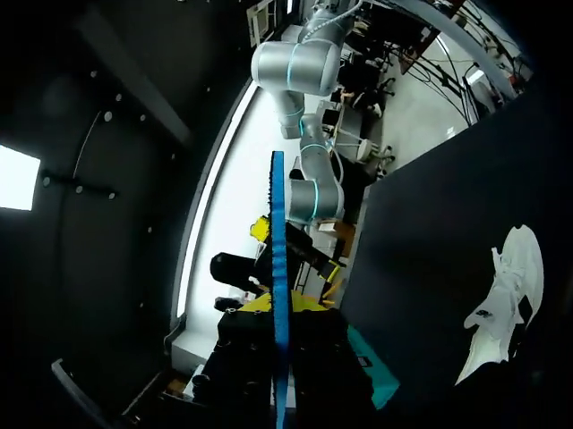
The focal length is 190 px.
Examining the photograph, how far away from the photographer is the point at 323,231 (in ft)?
9.767

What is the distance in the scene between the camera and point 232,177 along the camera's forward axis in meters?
3.221

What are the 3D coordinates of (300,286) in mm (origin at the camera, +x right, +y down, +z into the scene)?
(272, 1183, 3166)

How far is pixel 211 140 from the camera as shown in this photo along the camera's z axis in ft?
9.671

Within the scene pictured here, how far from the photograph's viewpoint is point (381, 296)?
548mm

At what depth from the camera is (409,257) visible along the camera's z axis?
471 millimetres

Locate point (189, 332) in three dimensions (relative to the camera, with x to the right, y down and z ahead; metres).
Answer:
(-1.986, 2.373, 3.047)

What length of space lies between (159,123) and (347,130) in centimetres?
330.2

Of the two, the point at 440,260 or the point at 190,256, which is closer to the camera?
the point at 440,260

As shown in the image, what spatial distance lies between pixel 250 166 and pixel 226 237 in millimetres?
1315

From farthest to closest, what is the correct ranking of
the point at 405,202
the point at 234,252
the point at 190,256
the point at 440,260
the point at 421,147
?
the point at 234,252 > the point at 190,256 > the point at 421,147 > the point at 405,202 > the point at 440,260

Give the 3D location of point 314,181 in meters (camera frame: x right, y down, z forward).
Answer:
(0.076, -0.094, 0.470)

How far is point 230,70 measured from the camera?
117.24 inches

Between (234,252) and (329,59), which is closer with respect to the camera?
(329,59)

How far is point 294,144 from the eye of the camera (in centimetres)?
327.3

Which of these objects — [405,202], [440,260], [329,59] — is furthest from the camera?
[405,202]

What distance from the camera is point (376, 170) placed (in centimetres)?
241.9

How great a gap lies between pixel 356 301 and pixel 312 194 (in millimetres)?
543

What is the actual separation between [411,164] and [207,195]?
293.9 centimetres

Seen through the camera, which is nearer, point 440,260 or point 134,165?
point 440,260

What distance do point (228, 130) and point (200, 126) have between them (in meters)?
0.601

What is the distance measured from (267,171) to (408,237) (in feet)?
9.716

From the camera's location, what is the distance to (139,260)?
2.496 m
